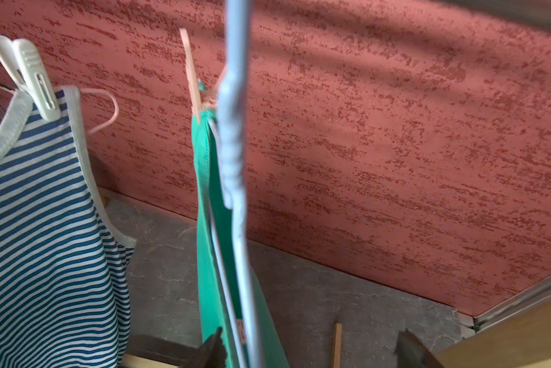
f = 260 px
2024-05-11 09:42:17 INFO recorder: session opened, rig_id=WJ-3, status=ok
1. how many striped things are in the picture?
there's just one striped thing in the picture.
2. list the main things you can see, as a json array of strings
["striped sleeveless top", "white clothespin", "green cloth", "peach-coloured clothespin", "pale twisted wire", "red wall", "grey floor"]
3. Figure out the distance from the fingertips to the white clothespin near [32, 79]. Use inches. Tell me briefly.
Looks like 10.6 inches.
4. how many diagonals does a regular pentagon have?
a regular pentagon has five diagonals.
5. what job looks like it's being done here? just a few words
hanging up laundry
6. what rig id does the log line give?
the rig id in the log line is WJ-3.
